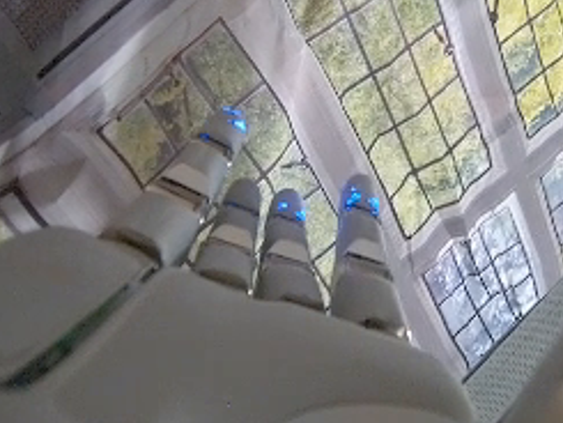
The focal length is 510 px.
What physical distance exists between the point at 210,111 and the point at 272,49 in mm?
84

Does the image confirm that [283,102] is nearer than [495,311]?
Yes

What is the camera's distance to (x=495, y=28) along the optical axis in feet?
1.954

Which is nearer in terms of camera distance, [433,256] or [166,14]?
[166,14]

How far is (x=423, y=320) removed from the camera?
0.715 m

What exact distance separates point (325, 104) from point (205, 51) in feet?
0.434

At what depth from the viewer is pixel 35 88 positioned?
52.1 centimetres

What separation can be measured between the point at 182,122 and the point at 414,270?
355 millimetres

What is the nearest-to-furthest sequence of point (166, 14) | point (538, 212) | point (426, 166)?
point (166, 14) → point (426, 166) → point (538, 212)

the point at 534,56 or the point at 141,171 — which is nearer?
the point at 141,171

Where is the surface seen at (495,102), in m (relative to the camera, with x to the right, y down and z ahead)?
(0.281, -0.133, 0.631)

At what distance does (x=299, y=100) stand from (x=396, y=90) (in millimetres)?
123

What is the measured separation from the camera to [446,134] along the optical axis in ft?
2.031

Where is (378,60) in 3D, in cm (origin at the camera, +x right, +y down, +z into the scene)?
(11.0, -15.6, 55.3)

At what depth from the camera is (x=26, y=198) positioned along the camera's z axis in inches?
21.03

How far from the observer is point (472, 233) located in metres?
0.693

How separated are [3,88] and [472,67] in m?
0.508

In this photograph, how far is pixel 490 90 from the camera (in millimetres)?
623

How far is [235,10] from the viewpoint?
50.0 centimetres

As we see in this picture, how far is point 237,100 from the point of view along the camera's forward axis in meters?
0.510

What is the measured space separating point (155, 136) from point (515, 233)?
1.689ft

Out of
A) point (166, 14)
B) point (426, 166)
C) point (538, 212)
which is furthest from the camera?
point (538, 212)

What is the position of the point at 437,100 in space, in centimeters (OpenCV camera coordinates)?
(19.2, -12.6, 59.7)
